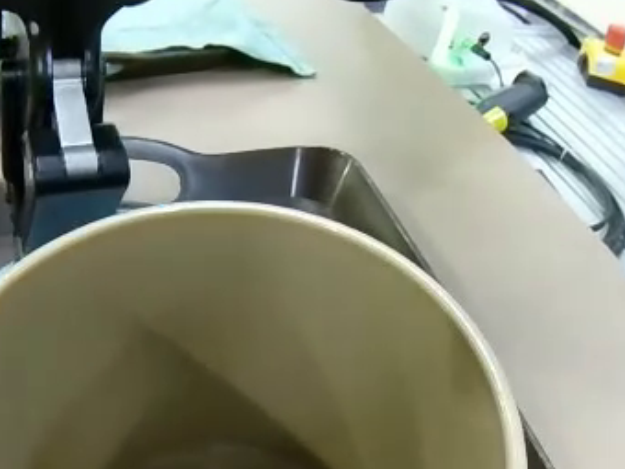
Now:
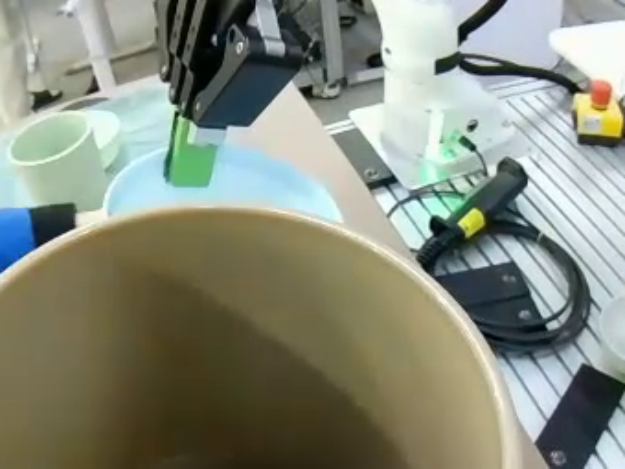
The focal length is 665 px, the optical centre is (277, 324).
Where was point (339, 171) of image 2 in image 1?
[361, 19]
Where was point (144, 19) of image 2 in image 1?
out of view
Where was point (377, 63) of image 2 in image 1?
hidden
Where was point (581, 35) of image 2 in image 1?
out of view
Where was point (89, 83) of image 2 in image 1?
hidden
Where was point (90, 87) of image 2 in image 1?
hidden
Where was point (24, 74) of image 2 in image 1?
out of view
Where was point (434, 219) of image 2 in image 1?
hidden
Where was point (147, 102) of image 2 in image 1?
out of view
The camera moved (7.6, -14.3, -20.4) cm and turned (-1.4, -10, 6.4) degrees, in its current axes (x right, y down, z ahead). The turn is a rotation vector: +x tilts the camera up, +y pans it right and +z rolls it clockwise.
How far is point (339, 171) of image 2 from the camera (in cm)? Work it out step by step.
In image 1: (361, 19)
Lens distortion: too large to triangulate
Depth by eye ≈ 77.6 cm
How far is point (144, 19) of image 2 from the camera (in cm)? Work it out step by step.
In image 1: out of view, so can't triangulate
Depth by eye ≈ 333.0 cm
